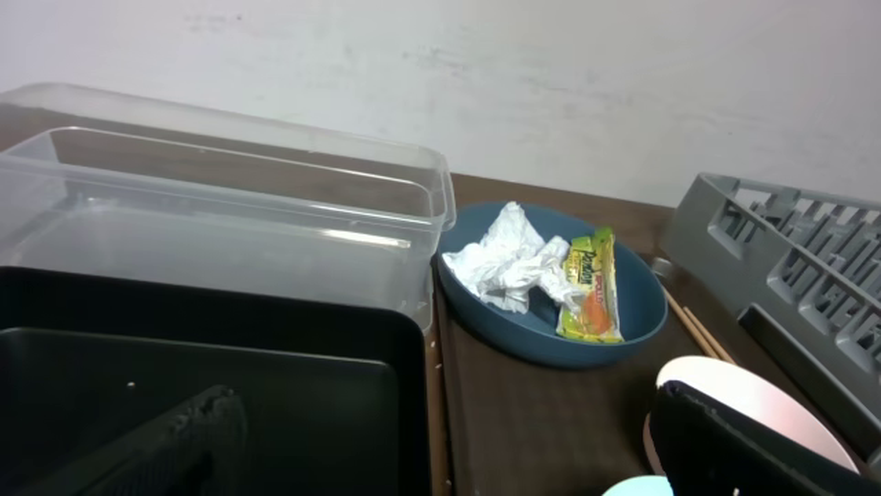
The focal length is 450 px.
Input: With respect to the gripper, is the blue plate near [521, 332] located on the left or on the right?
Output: Right, that's it.
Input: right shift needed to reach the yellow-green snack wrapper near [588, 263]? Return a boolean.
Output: True
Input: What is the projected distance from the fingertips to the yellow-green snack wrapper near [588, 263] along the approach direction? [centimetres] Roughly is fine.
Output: 31cm along the approach axis.
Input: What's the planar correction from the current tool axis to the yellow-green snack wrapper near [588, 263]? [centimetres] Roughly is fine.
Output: Move the gripper 14cm to the right and 13cm down.
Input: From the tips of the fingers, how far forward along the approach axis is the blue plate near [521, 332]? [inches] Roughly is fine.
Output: Looks like 8in.
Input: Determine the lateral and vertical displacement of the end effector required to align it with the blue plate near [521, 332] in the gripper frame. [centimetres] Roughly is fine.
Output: The in-plane displacement from the gripper axis to the blue plate near [521, 332] amounts to 6cm to the right and 12cm down.
